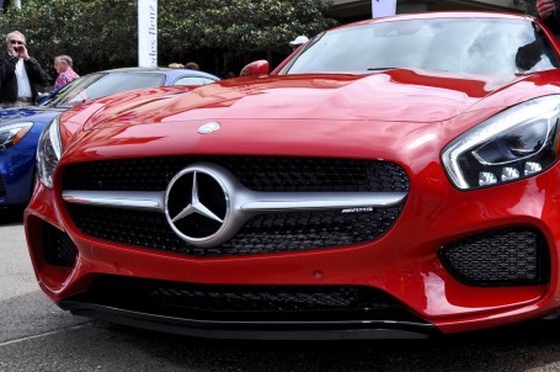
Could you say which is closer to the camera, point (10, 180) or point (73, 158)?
point (73, 158)

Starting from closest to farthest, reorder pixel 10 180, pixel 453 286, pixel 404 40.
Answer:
pixel 453 286
pixel 404 40
pixel 10 180

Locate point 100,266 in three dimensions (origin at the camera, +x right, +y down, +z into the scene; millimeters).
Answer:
(-588, 266, 2840)

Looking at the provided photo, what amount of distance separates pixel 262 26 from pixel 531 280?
17.0 m

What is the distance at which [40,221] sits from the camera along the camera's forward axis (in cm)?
320

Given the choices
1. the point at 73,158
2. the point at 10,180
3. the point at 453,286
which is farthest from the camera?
the point at 10,180

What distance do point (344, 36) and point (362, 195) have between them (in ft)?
6.35

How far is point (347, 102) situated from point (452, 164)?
52 cm

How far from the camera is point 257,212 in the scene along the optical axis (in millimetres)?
2546

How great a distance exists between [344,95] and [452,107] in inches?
17.1

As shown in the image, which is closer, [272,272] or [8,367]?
[272,272]

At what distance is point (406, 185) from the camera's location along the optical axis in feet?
8.06

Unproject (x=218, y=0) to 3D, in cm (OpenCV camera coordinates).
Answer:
(-135, -410, 1930)

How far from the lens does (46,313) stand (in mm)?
3713

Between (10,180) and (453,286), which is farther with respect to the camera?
(10,180)

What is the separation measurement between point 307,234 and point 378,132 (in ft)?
1.23

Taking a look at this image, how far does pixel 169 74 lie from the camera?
7.57m

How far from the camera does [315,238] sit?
2.54m

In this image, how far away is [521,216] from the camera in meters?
2.46

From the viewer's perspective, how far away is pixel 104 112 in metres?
3.39

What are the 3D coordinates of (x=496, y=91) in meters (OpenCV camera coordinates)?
(0.72, -0.31, 2.82)

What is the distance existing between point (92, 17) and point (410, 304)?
71.3 feet

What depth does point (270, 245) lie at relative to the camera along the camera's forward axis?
2.57m
